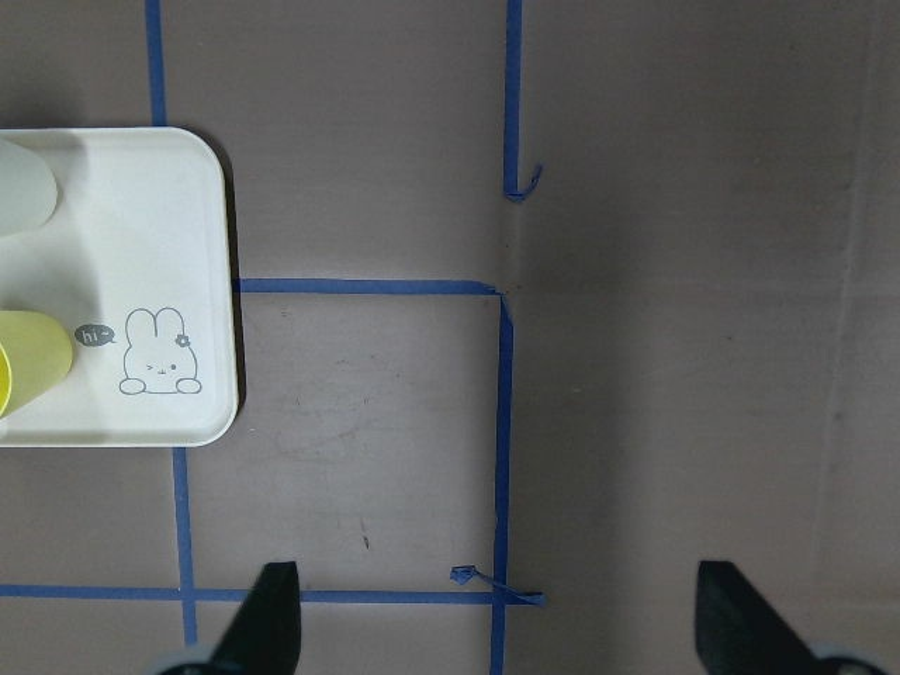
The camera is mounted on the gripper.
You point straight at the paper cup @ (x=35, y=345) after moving 284 millimetres to the left and 25 millimetres up.
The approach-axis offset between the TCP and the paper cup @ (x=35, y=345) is 263 millimetres.
